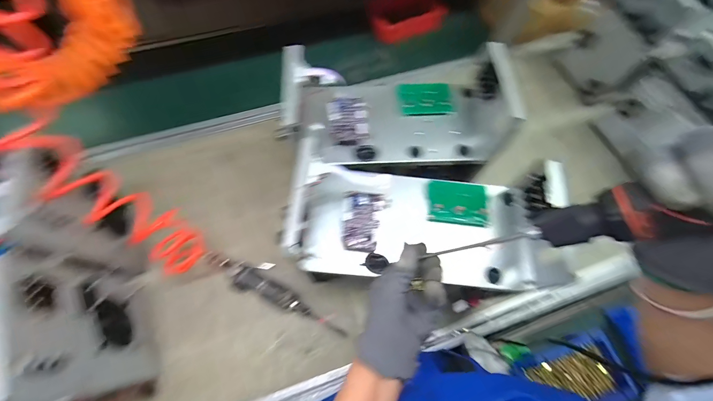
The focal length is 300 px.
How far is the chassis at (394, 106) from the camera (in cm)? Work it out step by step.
Opposite edges: (290, 126), (519, 92)
Real size across the line of sight ≈ 42.4 cm
Size in the image = √((519 - 290)² + (126 - 92)²) = 232 px
Distance from the camera = focal length × real size / size in the image = 300 × 42.4 / 232 = 54.8 cm
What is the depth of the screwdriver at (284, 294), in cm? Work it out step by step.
Opposite edges: (205, 255), (347, 335)
Real size across the line of sight ≈ 32.3 cm
Size in the image = √((347 - 205)² + (335 - 255)²) = 163 px
Distance from the camera = focal length × real size / size in the image = 300 × 32.3 / 163 = 59.4 cm
